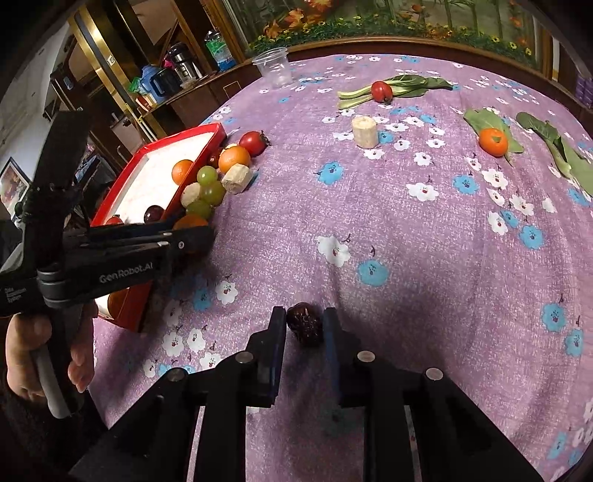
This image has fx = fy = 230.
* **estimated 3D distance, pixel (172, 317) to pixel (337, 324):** 14.4 cm
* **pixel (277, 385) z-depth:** 7.4 cm
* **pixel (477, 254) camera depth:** 12.2 cm
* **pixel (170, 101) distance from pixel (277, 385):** 178.3 cm
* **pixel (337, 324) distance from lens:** 10.3 cm
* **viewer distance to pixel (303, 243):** 16.6 cm
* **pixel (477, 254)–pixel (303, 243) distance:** 12.6 cm
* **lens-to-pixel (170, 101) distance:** 112.4 cm
